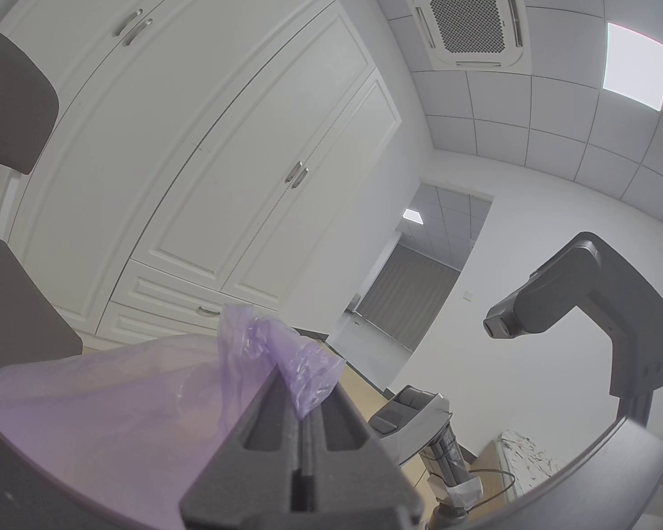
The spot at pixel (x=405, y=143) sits 2.3 m from the camera.
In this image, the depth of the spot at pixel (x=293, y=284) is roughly 1.2 m.
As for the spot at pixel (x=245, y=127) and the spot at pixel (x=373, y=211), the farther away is the spot at pixel (x=373, y=211).
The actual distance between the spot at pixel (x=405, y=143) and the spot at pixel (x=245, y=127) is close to 2.2 m.
